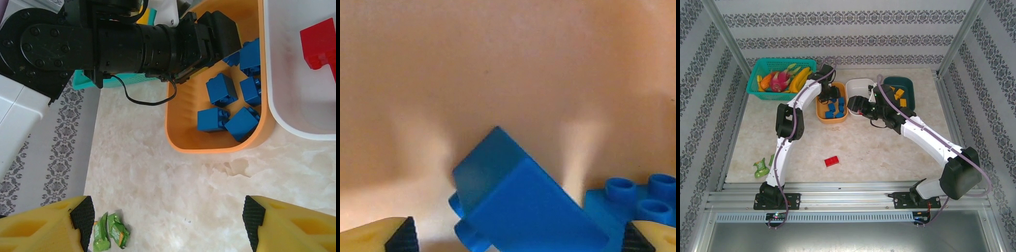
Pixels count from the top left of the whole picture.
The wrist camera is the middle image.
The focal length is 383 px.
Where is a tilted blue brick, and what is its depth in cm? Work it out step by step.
Pixel: (524, 217)
Edges: (493, 245), (555, 182)
Size in the image = sqrt((555 - 493)**2 + (245 - 182)**2) = 88 px
Actual size ~ 2.0 cm
Depth = focal length * actual size / size in the image = 383 * 2.0 / 88 = 8.7 cm
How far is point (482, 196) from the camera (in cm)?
8.4
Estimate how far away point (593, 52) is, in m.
0.12
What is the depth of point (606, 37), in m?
0.12
